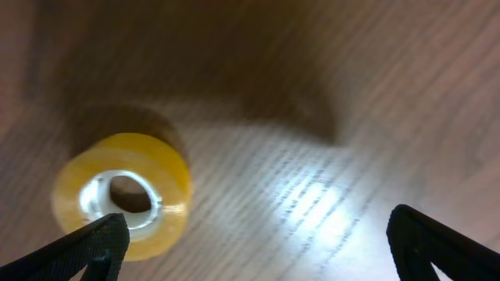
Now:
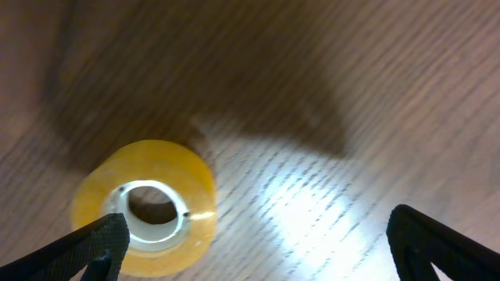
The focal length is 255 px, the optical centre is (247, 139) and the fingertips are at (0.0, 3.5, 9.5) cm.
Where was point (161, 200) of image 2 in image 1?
[139, 190]
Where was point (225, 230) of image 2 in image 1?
[203, 218]
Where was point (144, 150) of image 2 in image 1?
[122, 143]
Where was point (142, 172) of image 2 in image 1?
[120, 163]
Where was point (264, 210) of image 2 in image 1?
[239, 198]
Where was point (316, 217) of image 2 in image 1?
[291, 203]
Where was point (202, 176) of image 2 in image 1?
[175, 169]
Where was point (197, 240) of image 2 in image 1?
[170, 226]
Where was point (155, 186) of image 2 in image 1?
[131, 176]
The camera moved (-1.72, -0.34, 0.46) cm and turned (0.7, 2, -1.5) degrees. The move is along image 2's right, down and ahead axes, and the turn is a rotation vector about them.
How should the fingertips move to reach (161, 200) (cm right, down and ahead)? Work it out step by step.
Match in image 1: (139, 190)
Lens distortion: small
With the camera's turn undone = (139, 190) rotated by (-0.7, -2, 1.5) degrees = (127, 191)
Disparity in x = 127 − 161 = -34 px
Pixels from centre = 127 − 247 = -120 px
Depth = (focal length × move right − pixels from centre × move ahead) ÷ disparity = (255 × (-1.72) − (-120) × 0.46) ÷ (-34) = (-438.6 − (-55.2)) ÷ (-34) = -383.4 ÷ (-34) = 11.3 cm
Right of the camera = (x − centre x) × depth ÷ focal length = (161 − 247) × 11.3 ÷ 255 = -3.8 cm
Down from the camera = (y − centre y) × depth ÷ focal length = (200 − 139) × 11.3 ÷ 255 = 2.7 cm
Offset = (right, down, depth) − fingertips = (-3.8, 2.7, 11.3) − (0.0, 3.5, 9.5) = (-3.8, -0.8, 1.8) cm
Between the fingers? no
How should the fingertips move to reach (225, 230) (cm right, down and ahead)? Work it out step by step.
Match in image 1: (203, 218)
Lens distortion: small
With the camera's turn undone = (203, 218) rotated by (-0.7, -2, 1.5) degrees = (191, 221)
Disparity in x = 191 − 225 = -34 px
Pixels from centre = 191 − 247 = -56 px
Depth = (focal length × move right − pixels from centre × move ahead) ÷ disparity = (255 × (-1.72) − (-56) × 0.46) ÷ (-34) = (-438.6 − (-25.76)) ÷ (-34) = -412.84 ÷ (-34) = 12.1 cm
Right of the camera = (x − centre x) × depth ÷ focal length = (225 − 247) × 12.1 ÷ 255 = -1.0 cm
Down from the camera = (y − centre y) × depth ÷ focal length = (230 − 139) × 12.1 ÷ 255 = 4.3 cm
Offset = (right, down, depth) − fingertips = (-1.0, 4.3, 12.1) − (0.0, 3.5, 9.5) = (-1.0, 0.8, 2.6) cm
Between the fingers? no
